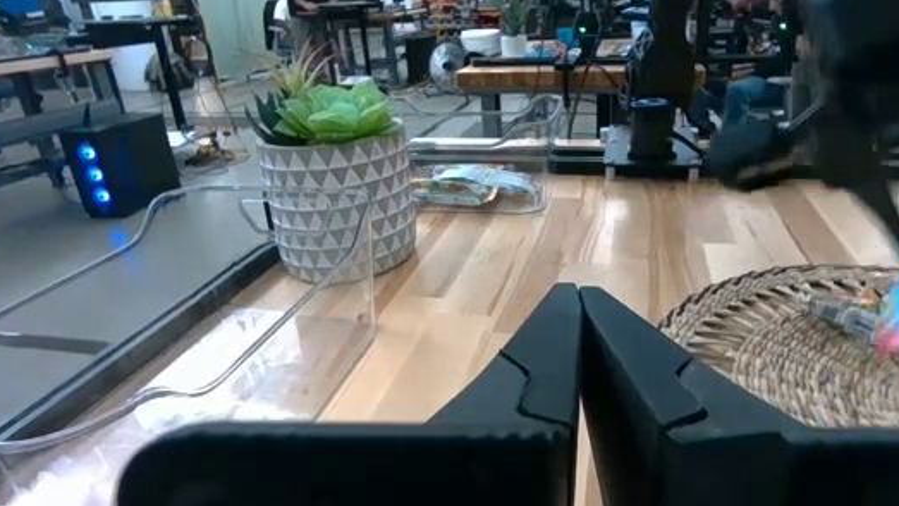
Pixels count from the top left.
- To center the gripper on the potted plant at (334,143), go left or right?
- left
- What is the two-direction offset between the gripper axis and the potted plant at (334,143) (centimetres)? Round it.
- left: 18 cm, down: 5 cm
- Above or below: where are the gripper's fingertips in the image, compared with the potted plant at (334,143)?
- below
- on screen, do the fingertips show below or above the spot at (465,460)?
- above
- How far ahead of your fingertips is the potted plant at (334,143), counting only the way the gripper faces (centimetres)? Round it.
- roughly 37 cm
